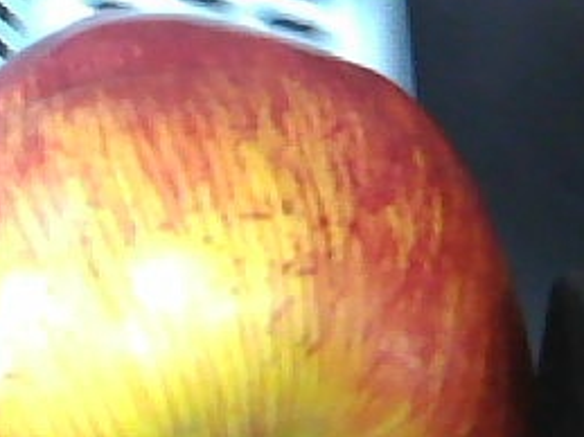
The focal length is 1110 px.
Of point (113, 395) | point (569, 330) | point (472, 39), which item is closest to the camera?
point (113, 395)

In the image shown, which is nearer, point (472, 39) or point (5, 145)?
point (5, 145)

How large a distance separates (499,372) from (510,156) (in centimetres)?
33.1

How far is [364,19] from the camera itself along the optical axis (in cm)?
30.6

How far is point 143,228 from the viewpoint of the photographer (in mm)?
100

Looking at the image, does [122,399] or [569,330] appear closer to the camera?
[122,399]

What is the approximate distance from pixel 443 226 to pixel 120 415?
0.036m

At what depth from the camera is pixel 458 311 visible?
0.364 feet

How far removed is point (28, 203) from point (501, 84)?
1.205ft

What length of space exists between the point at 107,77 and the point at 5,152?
0.49 inches

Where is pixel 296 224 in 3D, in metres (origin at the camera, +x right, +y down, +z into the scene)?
(0.000, 0.000, 0.103)

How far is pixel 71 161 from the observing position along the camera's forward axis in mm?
104

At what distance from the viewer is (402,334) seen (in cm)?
10.6

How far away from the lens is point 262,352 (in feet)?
0.328

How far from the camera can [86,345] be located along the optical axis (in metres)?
0.098

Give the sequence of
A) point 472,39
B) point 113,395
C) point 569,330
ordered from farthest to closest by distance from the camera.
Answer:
point 472,39
point 569,330
point 113,395

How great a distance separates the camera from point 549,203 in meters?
0.429

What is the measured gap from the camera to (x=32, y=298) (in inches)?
3.93

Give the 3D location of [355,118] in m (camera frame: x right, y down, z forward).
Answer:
(0.006, -0.010, 0.113)

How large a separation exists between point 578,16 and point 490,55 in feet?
0.121

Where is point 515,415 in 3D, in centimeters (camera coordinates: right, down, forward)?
(2.2, 2.0, 12.1)

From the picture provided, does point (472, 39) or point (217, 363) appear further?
point (472, 39)

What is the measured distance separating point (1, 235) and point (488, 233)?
5.0 centimetres
